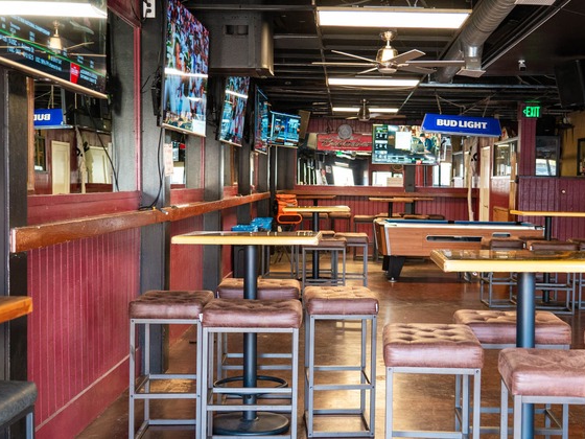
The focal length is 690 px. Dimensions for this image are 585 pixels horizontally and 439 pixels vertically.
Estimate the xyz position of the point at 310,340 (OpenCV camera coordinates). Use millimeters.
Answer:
(103, 671, 3853)

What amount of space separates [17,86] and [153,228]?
7.29ft

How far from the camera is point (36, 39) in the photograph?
9.30 ft

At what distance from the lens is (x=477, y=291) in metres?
9.26

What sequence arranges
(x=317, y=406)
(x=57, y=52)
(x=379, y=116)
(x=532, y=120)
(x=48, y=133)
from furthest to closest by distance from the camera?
(x=379, y=116) > (x=532, y=120) > (x=48, y=133) > (x=317, y=406) > (x=57, y=52)

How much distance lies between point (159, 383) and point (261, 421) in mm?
1282

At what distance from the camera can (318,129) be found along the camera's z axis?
16027 millimetres

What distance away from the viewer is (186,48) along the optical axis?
5074mm

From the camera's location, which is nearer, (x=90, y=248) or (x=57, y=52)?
(x=57, y=52)

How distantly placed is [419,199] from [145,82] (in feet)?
33.4

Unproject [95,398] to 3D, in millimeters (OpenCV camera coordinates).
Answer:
(-1165, 1063, 4196)

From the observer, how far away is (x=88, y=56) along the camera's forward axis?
3.44 meters

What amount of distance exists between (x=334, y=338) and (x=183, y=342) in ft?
4.48

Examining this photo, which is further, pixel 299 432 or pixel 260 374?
pixel 260 374

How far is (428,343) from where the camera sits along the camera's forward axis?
9.86 ft

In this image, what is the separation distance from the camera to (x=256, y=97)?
386 inches

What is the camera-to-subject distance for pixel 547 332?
11.2 feet

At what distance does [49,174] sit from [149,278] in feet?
4.54

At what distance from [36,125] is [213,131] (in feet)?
6.74

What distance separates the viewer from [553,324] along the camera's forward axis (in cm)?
344

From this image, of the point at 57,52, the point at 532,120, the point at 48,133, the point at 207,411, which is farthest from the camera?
the point at 532,120

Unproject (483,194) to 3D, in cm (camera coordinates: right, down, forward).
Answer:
(420, -54, 1500)

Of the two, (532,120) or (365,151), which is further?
(365,151)
